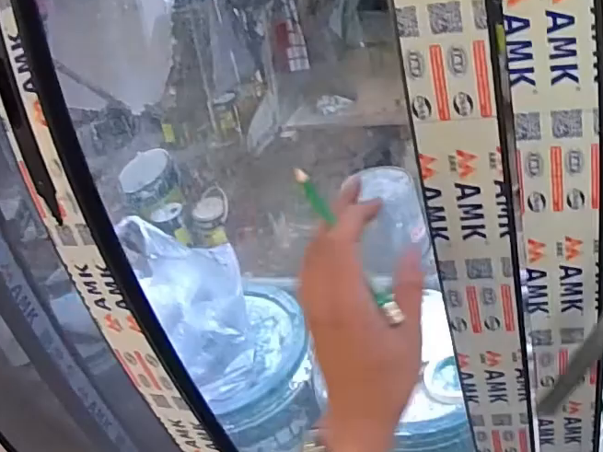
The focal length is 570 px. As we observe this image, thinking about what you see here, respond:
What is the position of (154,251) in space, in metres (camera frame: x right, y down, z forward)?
(-0.222, 0.040, 0.826)

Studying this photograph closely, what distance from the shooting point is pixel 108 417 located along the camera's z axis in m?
0.81

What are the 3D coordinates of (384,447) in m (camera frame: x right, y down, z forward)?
(0.049, 0.153, 0.370)

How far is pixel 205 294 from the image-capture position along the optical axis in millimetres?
833

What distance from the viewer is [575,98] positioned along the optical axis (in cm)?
34.5

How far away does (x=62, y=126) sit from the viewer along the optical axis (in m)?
0.43

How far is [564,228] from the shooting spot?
40.3 cm

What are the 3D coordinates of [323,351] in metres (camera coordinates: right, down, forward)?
(0.012, 0.086, 0.387)

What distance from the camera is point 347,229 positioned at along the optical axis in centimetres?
36.6

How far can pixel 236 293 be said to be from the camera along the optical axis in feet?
2.70

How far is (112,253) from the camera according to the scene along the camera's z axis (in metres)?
0.49

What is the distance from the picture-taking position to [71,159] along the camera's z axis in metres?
0.44
